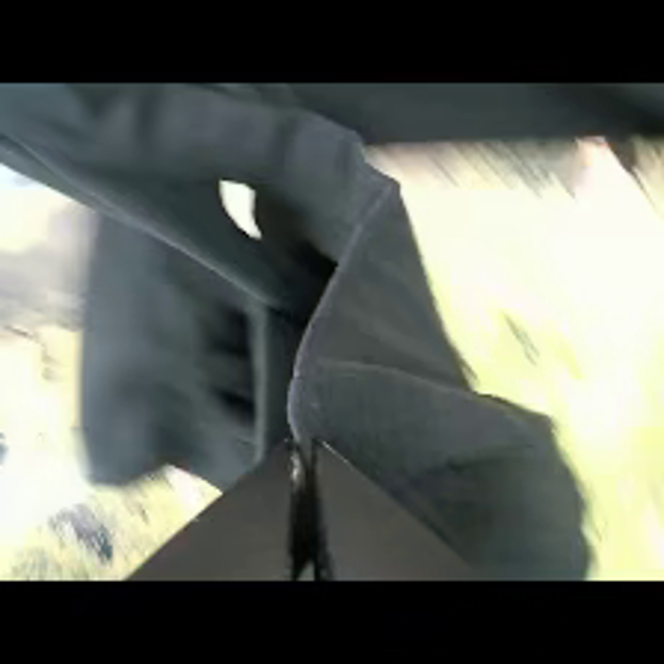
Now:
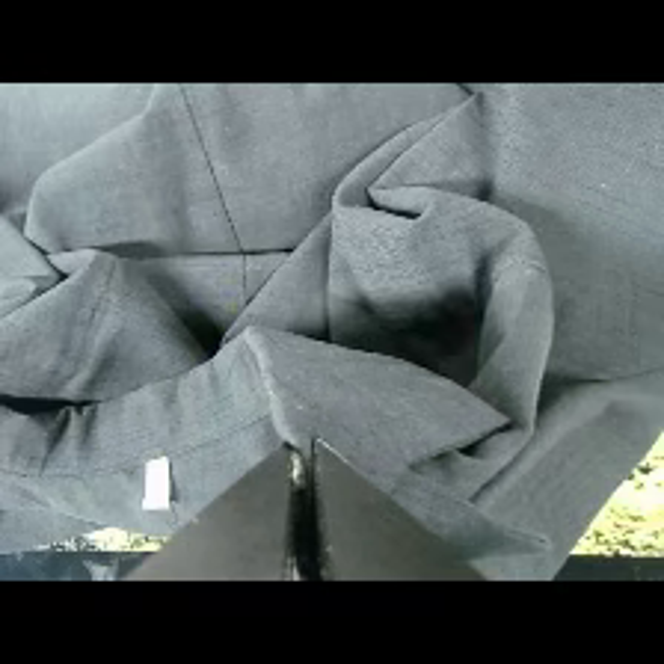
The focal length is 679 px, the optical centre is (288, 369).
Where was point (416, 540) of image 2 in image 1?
on the gripper
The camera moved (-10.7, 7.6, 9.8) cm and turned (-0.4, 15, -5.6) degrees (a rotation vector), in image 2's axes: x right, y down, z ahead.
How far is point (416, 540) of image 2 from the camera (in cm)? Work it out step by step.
Same point in image 1: it moves with the camera, so can't triangulate
Estimated depth: about 13.2 cm
